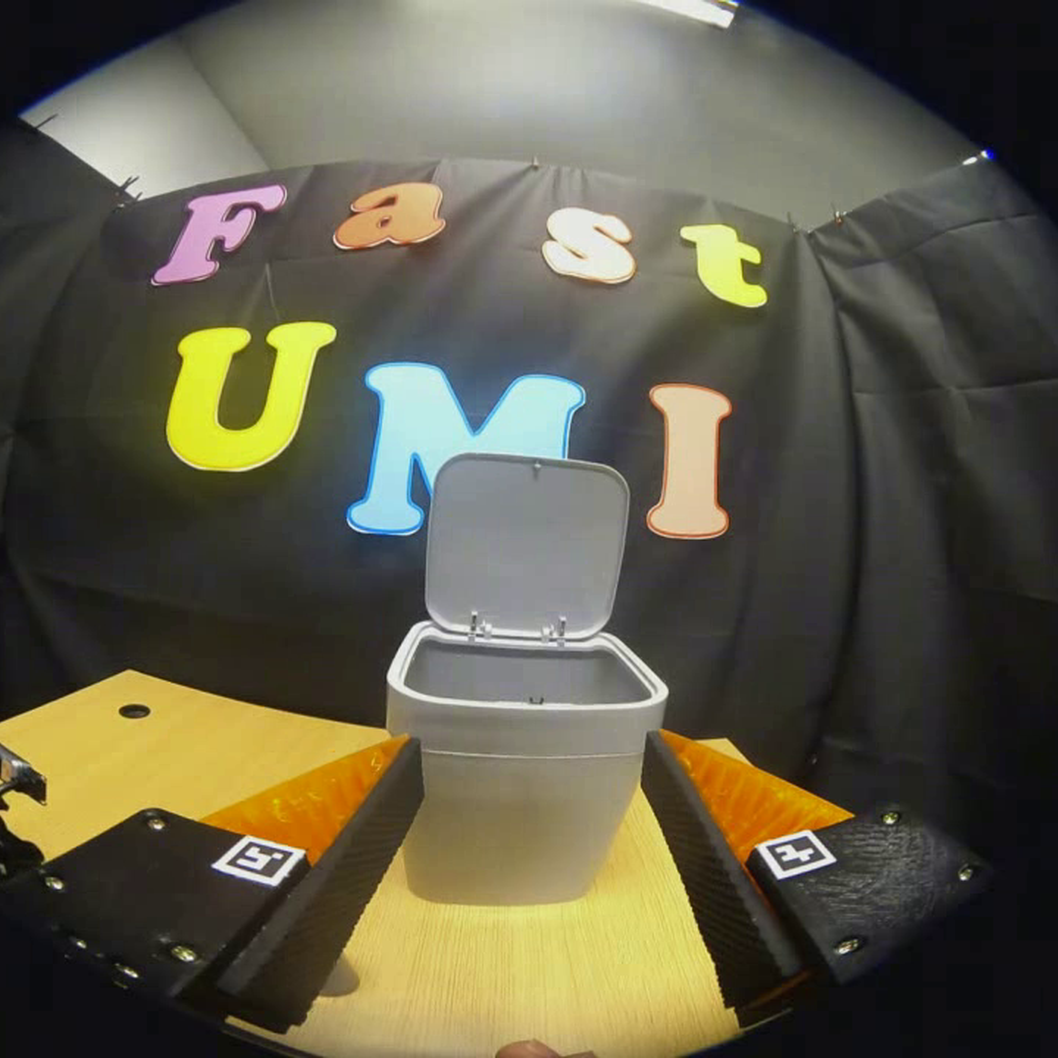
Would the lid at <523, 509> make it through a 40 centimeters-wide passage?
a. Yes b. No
a.
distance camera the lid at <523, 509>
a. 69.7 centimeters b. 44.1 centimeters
b.
